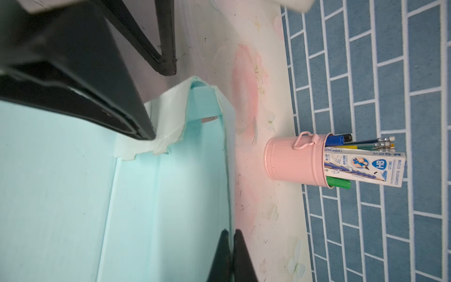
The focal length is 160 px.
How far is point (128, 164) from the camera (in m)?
0.157
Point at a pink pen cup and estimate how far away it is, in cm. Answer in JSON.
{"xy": [293, 162], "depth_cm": 30.2}
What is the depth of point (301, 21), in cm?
40.7
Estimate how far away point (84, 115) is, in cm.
8.1
